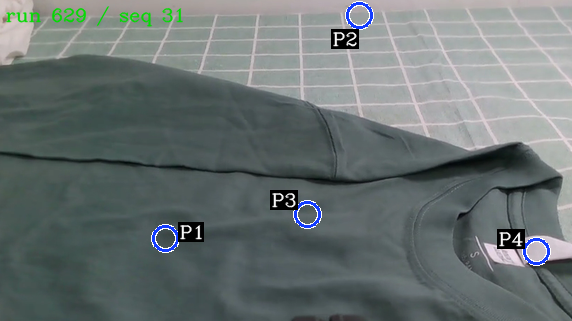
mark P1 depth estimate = 38 cm
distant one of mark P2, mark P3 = mark P2
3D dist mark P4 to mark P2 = 44 cm
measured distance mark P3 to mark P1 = 9 cm
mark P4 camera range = 36 cm
